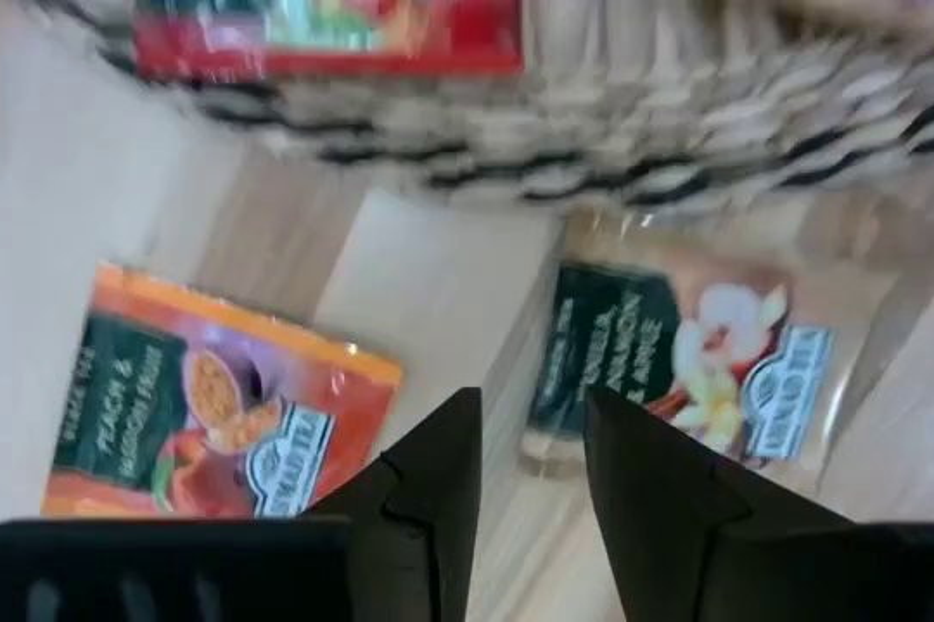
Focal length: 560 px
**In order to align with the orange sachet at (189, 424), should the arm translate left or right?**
left

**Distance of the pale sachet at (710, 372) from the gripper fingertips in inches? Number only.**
2.0

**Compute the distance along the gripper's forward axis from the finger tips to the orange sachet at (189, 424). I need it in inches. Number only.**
0.8

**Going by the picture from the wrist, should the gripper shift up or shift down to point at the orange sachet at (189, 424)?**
down

